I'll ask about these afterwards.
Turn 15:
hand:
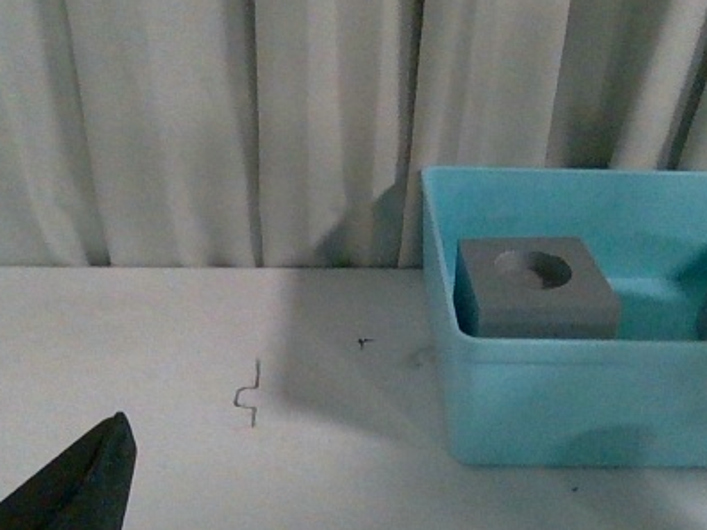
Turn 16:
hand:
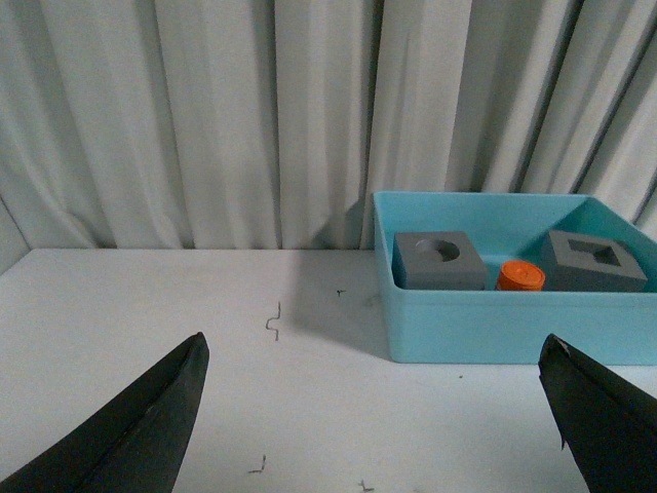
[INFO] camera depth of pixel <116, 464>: 6.5 cm.
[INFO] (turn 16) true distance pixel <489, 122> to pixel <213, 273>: 43.4 cm.
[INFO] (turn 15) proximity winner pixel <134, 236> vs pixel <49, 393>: Pixel <49, 393>.
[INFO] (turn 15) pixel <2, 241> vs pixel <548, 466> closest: Pixel <548, 466>.
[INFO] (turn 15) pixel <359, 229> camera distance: 62.1 cm.
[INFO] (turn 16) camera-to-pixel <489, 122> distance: 54.7 cm.
